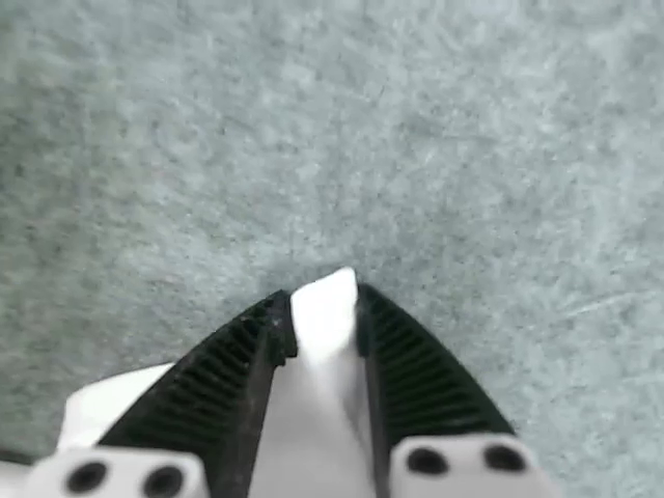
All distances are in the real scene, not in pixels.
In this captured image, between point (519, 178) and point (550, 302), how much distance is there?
0.039m

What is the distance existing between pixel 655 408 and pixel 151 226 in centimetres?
16.4

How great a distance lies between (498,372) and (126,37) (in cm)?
13.0

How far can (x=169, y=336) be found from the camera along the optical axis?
0.420 ft

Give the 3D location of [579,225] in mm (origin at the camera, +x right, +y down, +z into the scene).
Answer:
(64, -4, 120)

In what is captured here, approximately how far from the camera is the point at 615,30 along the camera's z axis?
100 millimetres

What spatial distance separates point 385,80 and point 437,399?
0.067m

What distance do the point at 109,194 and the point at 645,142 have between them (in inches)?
4.98

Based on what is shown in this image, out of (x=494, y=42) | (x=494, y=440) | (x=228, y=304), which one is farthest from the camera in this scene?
(x=228, y=304)

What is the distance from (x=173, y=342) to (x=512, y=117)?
0.103m

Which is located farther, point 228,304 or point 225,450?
point 228,304

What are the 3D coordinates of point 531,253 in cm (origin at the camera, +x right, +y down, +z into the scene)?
(5.4, 0.3, 12.3)

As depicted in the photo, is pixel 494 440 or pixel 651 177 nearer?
pixel 494 440

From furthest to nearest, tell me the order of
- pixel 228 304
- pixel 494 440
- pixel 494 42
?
pixel 228 304, pixel 494 42, pixel 494 440

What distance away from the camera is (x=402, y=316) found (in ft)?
0.372

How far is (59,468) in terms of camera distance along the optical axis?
73 mm

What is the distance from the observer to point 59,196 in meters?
0.109

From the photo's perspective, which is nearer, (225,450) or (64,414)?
(225,450)

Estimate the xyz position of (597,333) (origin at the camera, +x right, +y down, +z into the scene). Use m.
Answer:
(0.078, 0.026, 0.136)

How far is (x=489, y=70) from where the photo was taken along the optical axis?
4.05 inches

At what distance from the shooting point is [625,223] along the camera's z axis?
0.121 meters

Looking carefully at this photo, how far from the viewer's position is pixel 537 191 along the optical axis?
0.115 m

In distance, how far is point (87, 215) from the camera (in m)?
0.112
